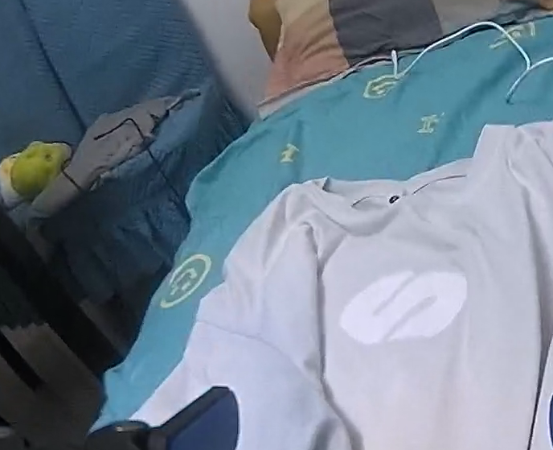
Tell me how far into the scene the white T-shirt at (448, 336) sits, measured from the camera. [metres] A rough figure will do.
About 0.38 m from the camera.

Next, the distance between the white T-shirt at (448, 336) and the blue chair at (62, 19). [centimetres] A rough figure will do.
It's about 131 cm.

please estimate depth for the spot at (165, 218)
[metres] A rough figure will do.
1.16 m or so.

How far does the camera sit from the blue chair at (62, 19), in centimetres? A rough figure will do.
Its depth is about 135 cm.

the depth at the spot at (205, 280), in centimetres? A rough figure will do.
Around 63 cm.

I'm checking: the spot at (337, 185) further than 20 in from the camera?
Yes

